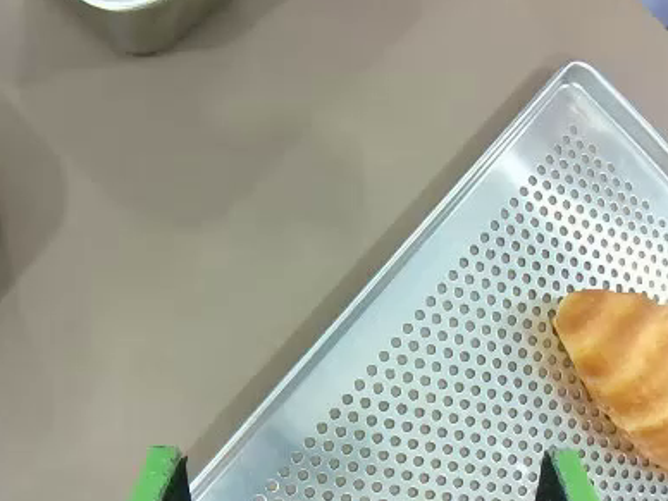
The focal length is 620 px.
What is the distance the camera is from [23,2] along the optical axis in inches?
10.69

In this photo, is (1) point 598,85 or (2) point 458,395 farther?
(1) point 598,85

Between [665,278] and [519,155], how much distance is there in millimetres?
104

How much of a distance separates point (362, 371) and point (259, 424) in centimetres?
5.0

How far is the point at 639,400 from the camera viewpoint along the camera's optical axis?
0.795ft

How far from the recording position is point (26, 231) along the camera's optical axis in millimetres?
253

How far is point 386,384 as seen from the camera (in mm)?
264

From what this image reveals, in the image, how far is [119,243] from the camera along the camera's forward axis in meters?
0.26

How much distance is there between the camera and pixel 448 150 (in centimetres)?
29.1

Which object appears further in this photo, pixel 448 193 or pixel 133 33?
pixel 448 193

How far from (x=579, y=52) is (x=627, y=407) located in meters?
0.19

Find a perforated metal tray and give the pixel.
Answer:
[505, 300]

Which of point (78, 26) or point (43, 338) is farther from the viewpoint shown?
point (78, 26)

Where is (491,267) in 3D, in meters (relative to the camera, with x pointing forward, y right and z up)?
(0.282, 0.073, -0.008)

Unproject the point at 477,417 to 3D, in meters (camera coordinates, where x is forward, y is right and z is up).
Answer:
(0.268, 0.064, -0.075)

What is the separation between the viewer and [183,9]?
0.25 metres

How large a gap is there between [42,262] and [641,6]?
1.186ft

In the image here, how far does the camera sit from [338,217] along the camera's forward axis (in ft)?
0.91
